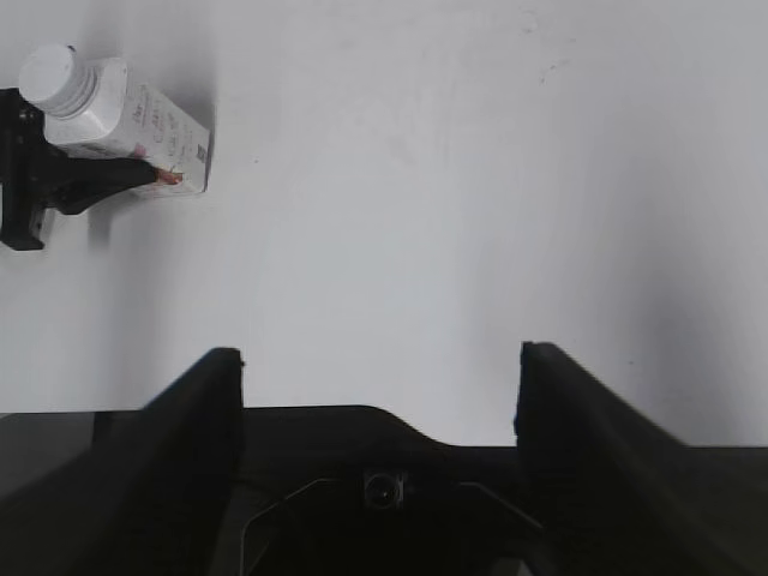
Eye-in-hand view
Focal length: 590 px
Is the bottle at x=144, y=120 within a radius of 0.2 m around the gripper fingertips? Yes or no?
No.
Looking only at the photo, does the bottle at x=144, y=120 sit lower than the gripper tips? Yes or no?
No.
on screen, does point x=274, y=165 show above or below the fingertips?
Above.
